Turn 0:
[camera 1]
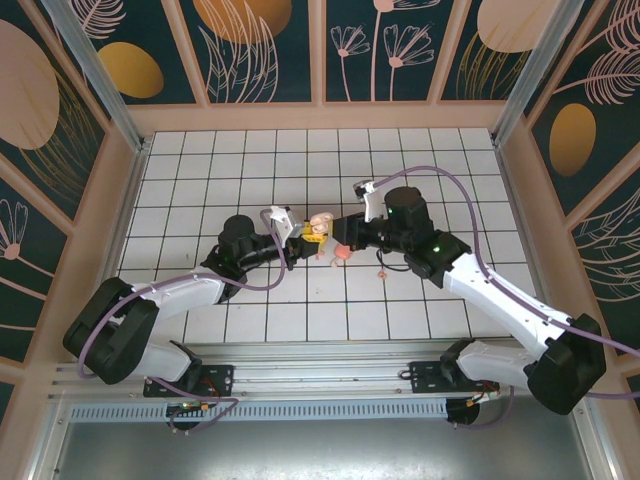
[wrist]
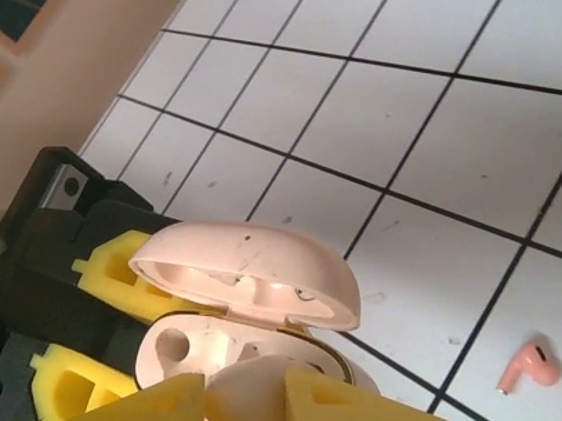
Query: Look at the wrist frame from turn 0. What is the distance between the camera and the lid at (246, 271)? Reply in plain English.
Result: The camera is 9.9 cm from the lid at (246, 271).
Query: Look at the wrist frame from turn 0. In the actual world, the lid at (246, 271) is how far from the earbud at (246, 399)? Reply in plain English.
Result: Just about 2.2 cm.
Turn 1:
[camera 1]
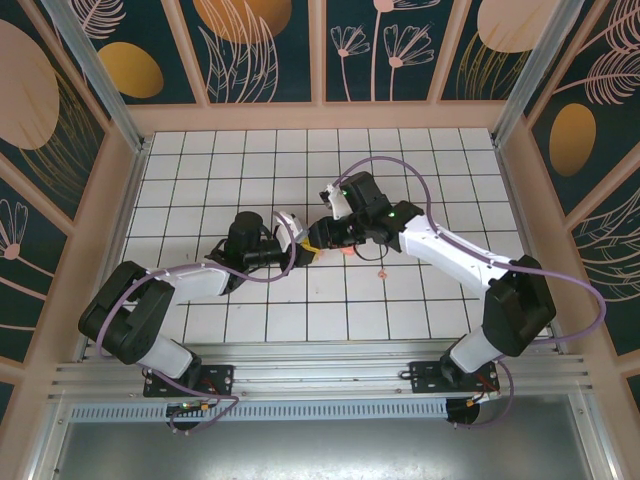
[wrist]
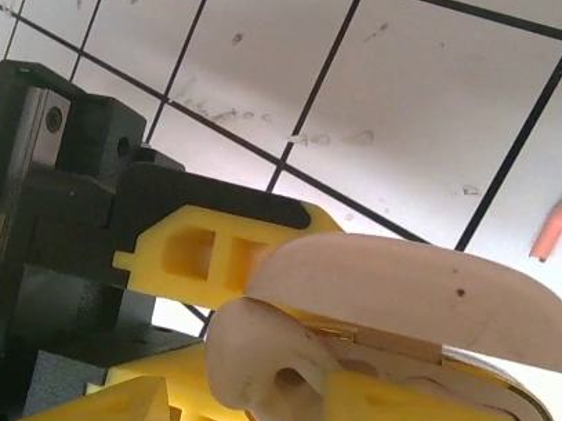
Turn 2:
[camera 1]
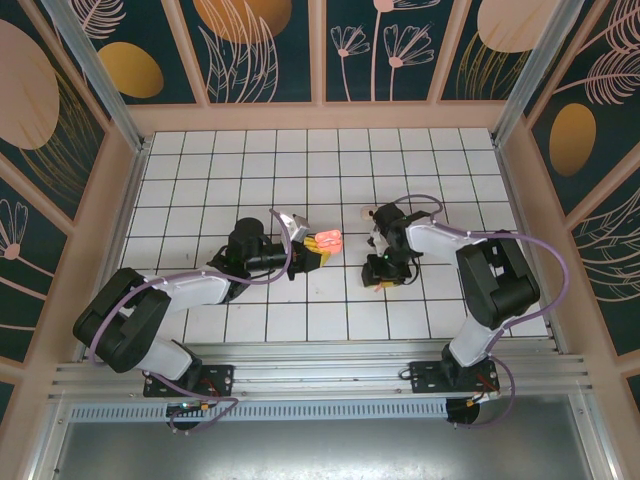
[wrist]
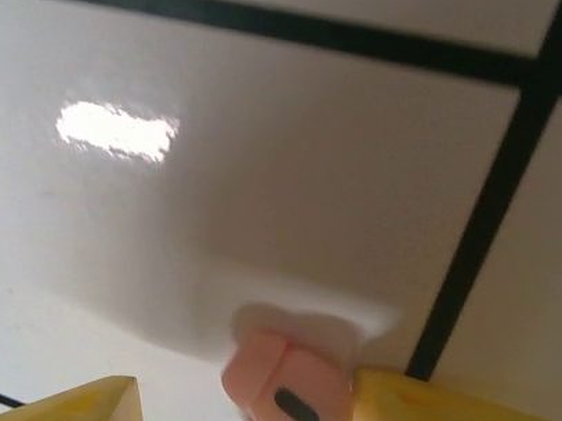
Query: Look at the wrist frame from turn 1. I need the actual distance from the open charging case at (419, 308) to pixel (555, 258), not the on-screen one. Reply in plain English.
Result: Just about 16.6 cm.
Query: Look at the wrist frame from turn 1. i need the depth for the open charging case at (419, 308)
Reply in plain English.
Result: Depth: 8.0 cm.
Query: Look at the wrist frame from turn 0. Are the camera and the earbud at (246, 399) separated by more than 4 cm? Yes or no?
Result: Yes.
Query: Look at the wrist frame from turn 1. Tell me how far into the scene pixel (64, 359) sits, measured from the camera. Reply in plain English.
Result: Pixel (64, 359) sits about 10.5 cm away.
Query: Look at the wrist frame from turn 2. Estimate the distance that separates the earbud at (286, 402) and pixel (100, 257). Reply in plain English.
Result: It comes to 4.0 cm.
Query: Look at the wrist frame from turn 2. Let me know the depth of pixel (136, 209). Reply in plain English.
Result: About 8.6 cm from the camera.
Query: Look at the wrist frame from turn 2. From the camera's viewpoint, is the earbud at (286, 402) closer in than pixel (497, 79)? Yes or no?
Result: No.
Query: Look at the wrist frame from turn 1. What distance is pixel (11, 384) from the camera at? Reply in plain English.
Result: I'd say 10.8 cm.
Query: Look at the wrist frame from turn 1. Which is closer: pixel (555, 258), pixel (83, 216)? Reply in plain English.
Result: Pixel (83, 216) is closer to the camera.
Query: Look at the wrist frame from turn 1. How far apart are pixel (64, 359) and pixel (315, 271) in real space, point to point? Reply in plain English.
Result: Straight line: 5.5 cm.
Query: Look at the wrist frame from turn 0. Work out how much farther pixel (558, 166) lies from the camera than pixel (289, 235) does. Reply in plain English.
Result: 23.5 cm, approximately.
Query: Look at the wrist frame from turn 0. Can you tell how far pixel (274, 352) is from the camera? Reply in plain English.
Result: Roughly 11.1 cm from the viewpoint.
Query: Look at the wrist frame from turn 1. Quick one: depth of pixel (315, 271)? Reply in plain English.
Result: Its depth is about 8.7 cm.
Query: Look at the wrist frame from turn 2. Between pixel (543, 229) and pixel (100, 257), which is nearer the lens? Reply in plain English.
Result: I'd say pixel (543, 229).
